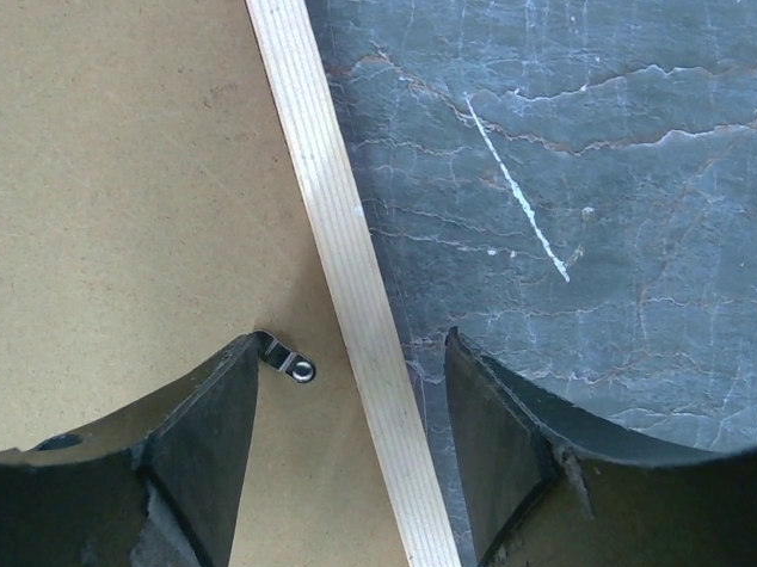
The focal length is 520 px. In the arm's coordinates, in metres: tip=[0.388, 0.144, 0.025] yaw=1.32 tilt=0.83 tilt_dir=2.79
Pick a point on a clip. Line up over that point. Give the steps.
Clip: pixel (289, 362)
Where the gripper would land: (349, 341)
Gap right in the image ~ -0.018 m
Gap up in the image ~ -0.008 m
Image right, in the arm's axes = (cos(yaw), sin(yaw)) = (cos(1.32), sin(1.32)) = (0.248, 0.969)
Image up, in the arm's axes = (-sin(yaw), cos(yaw)) = (-0.969, 0.248)
Move = gap right * image right + gap up * image up = -0.018 * (0.248, 0.969) + (-0.008) * (-0.969, 0.248) = (0.003, -0.019) m
Goal = tip + move = (0.388, 0.144) + (0.003, -0.019) = (0.391, 0.125) m
Distance to move = sqrt(0.003**2 + (-0.019)**2) = 0.019 m
Lined up before moving (within 0.02 m)? 0.019 < 0.02, so yes
